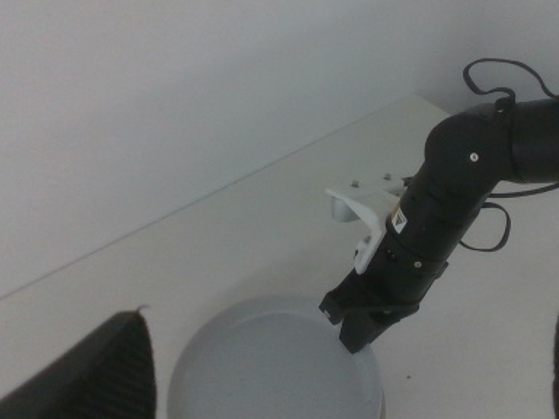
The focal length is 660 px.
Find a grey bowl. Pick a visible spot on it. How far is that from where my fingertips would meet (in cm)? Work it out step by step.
Where the fingertips would meet: pixel (359, 346), depth ≈ 11.9 cm
Grey bowl: pixel (274, 389), depth ≈ 62.0 cm
Forward = object depth - fingertip depth = 62.0 - 11.9 = 50.1 cm
Right of the fingertips ≈ -6.5 cm
Down from the fingertips ≈ 16.0 cm
Straight-line distance = √(forward² + right² + down²) = √(50.1² + (-6.5)² + 16.0²) = 53.0 cm
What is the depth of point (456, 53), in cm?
101.9
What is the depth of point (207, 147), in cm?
77.7
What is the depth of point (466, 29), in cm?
100.3
